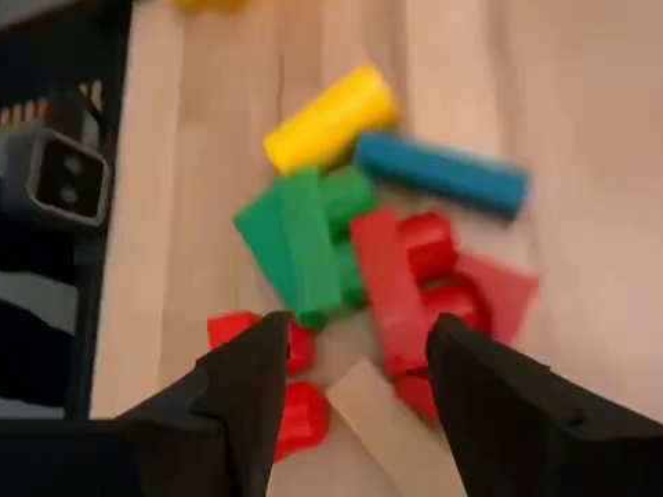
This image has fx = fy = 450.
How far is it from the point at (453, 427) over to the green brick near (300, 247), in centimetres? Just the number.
10.7
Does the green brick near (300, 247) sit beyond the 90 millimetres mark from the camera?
yes
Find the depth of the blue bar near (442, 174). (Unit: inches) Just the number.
7.1
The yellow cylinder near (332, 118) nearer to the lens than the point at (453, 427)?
no
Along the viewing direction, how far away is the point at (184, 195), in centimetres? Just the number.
25.0
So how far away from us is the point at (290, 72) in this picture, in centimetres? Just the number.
24.5
